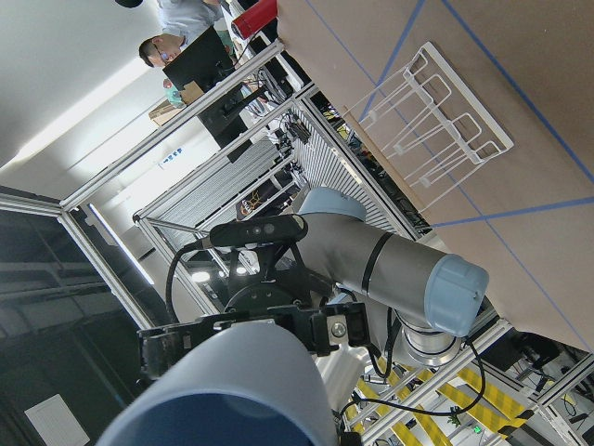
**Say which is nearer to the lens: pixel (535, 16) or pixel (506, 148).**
pixel (535, 16)

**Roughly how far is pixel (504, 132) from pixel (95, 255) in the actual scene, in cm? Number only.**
120.5

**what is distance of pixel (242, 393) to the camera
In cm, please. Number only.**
13.0

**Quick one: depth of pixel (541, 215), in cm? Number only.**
78.8

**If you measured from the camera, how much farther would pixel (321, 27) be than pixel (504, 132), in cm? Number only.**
36.5

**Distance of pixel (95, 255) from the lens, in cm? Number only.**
135.6

